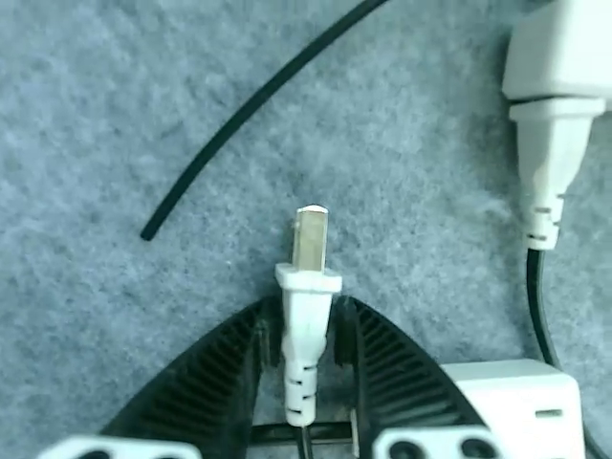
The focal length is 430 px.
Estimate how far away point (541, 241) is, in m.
0.115
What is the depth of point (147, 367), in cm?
11.9
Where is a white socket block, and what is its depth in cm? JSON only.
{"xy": [507, 397], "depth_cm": 10.6}
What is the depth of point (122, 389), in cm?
12.0
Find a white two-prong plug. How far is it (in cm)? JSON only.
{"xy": [306, 330], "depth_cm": 10.6}
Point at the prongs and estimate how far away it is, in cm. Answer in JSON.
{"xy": [312, 234], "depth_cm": 10.6}
